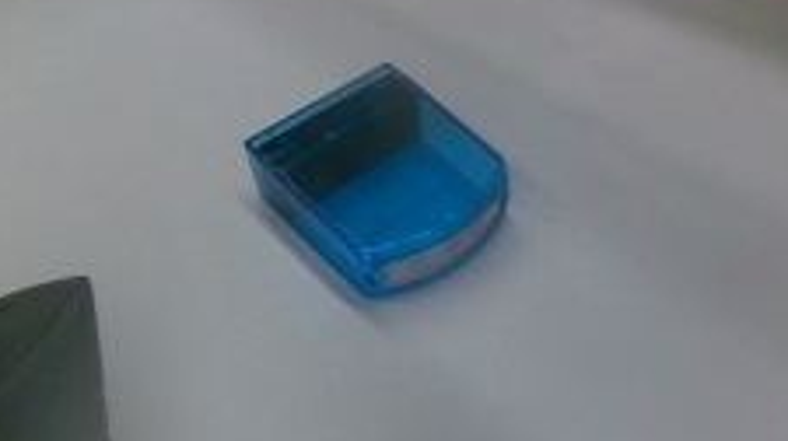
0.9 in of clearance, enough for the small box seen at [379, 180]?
Nope
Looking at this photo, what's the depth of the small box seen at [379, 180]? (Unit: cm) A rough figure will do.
20 cm
